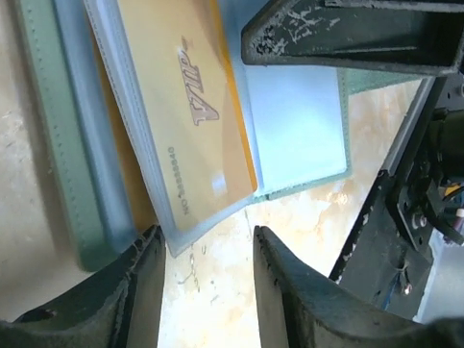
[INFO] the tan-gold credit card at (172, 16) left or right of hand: left
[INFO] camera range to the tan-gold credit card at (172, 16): 0.152 metres
